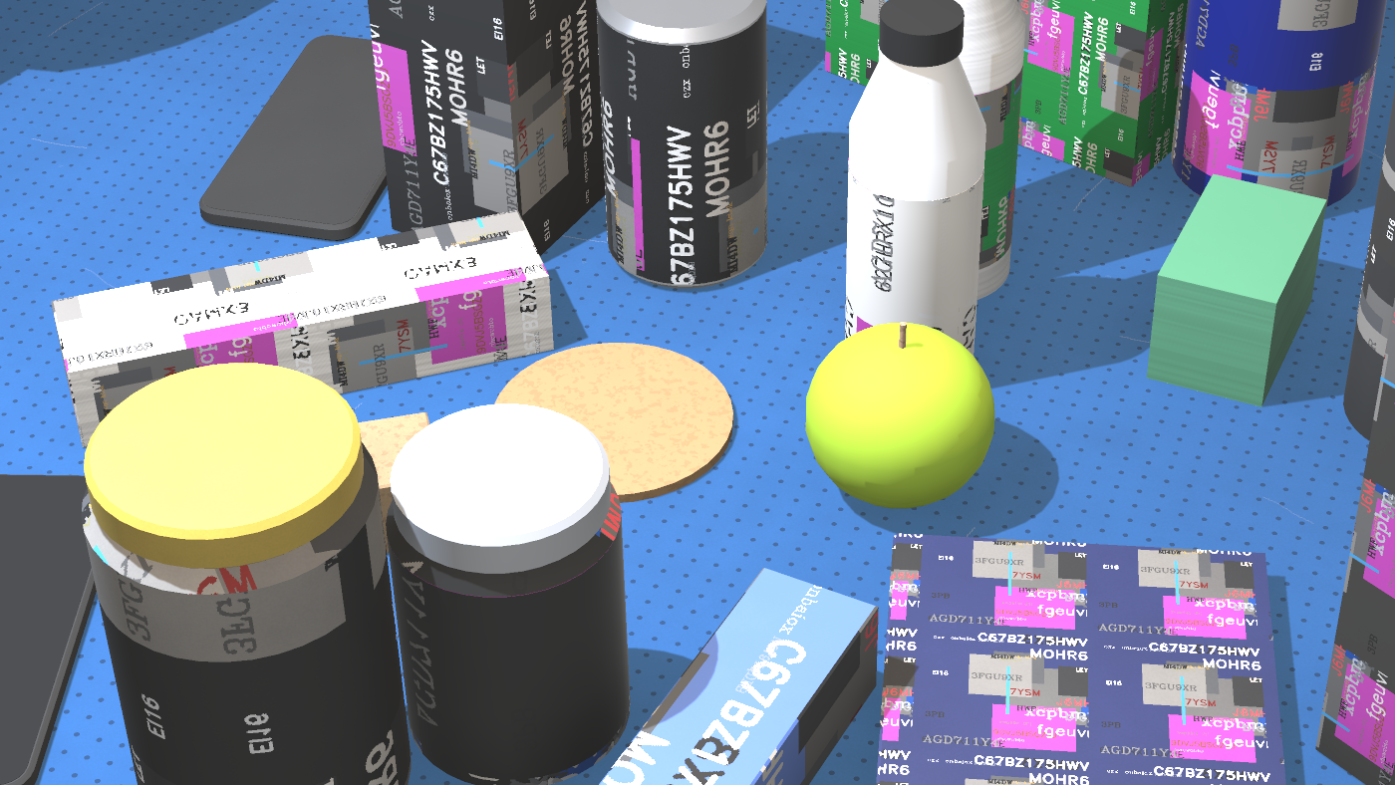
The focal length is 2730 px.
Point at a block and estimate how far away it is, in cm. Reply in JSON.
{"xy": [1236, 289], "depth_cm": 101.8}
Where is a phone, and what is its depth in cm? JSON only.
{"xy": [308, 150], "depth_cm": 117.7}
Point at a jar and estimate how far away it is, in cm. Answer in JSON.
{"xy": [245, 583], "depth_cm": 78.5}
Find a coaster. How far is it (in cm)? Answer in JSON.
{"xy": [635, 410], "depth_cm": 104.0}
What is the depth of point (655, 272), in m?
1.101
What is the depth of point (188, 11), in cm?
128.7
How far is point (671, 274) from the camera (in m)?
1.099
